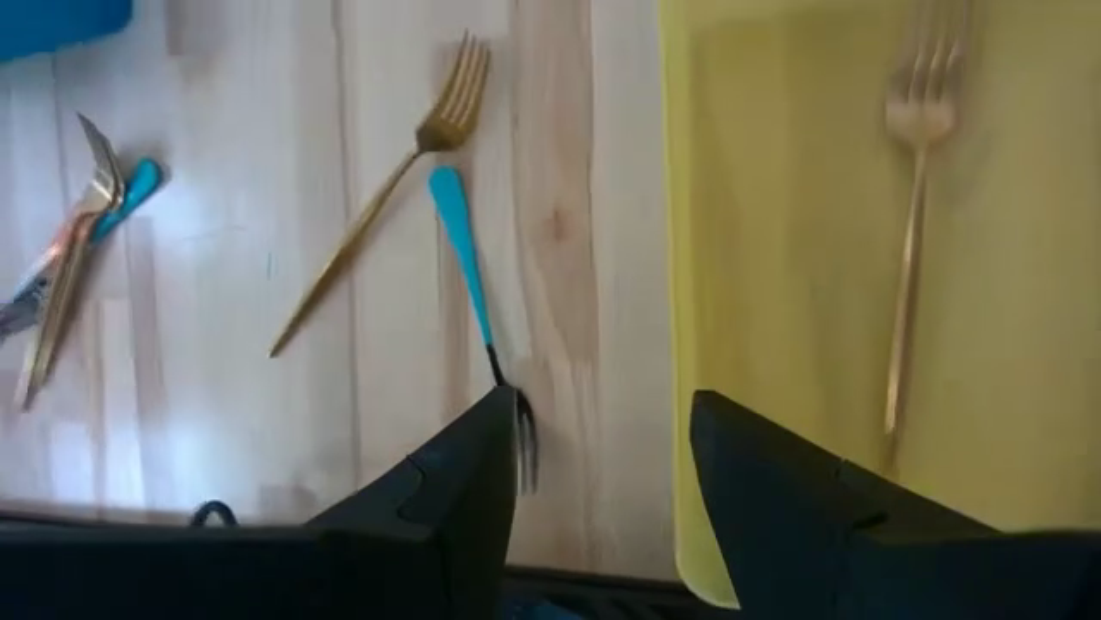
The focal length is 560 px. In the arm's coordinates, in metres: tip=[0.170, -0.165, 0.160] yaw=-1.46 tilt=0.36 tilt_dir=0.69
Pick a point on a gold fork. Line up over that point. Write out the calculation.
Gold fork: at (921, 124)
Spot straight below the gripper: (648, 338)
Error right in the image ≈ 0.117 m
Error up in the image ≈ 0.096 m
Image right, in the arm's axes = (cos(yaw), sin(yaw)) = (cos(-1.46), sin(-1.46)) = (0.111, -0.994)
Image up, in the arm's axes = (-sin(yaw), cos(yaw)) = (0.994, 0.111)
Move = error right × image right + error up × image up = 0.117 × (0.111, -0.994) + 0.096 × (0.994, 0.111) = (0.108, -0.106) m
Target = tip + move = (0.170, -0.165) + (0.108, -0.106) = (0.278, -0.271) m
Distance to move = √(0.108² + (-0.106)²) = 0.151 m
Lined up to begin with (within 0.02 m)? 0.151 ≥ 0.02, so no
